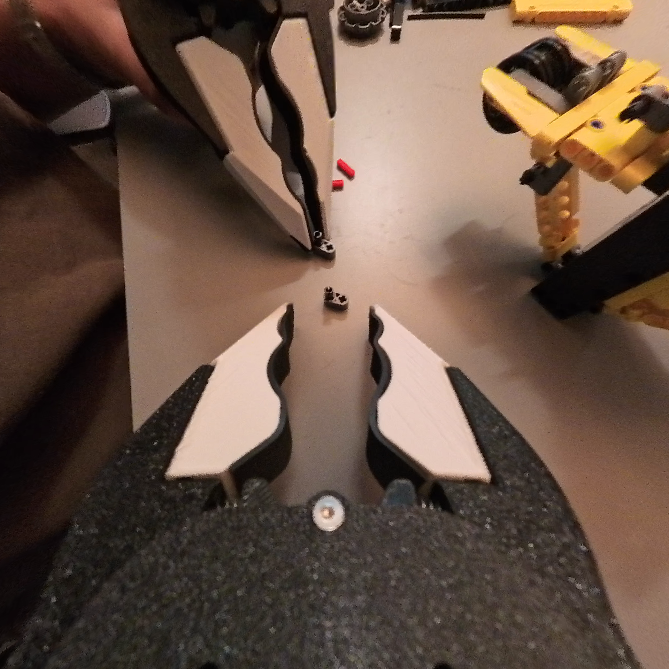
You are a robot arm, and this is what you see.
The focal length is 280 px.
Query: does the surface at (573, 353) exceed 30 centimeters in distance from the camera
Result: nope
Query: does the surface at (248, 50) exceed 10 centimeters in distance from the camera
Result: yep
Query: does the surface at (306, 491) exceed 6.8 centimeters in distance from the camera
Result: yep
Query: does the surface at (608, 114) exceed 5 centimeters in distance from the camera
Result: yep
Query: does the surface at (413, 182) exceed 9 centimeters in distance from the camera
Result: yep
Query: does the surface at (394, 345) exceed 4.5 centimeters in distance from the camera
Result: yep
